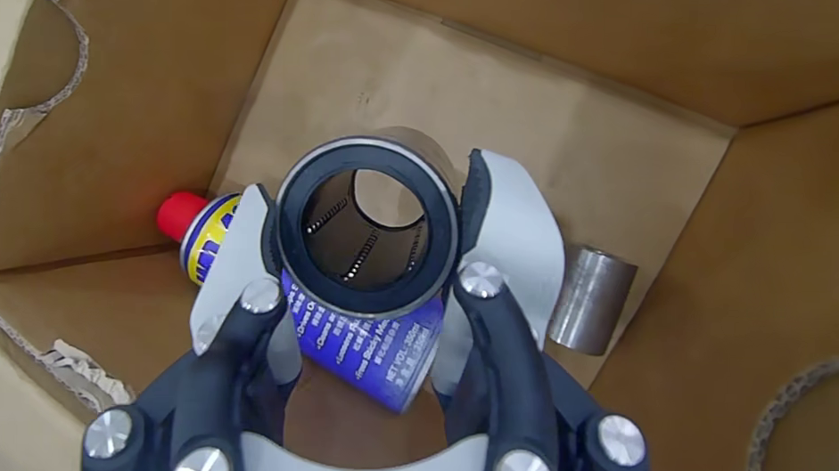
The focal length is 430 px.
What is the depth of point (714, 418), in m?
0.134
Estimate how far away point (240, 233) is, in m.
0.106
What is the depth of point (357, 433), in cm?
20.3
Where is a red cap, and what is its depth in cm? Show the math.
Pixel: (183, 215)
Opposite edges: (163, 234), (192, 192)
Size in the image = sqrt((192 - 163)^2 + (234 - 192)^2) = 51 px
Physical size: about 3.2 cm
Distance from the camera = focal length * physical size / size in the image = 430 * 3.2 / 51 = 27.0 cm
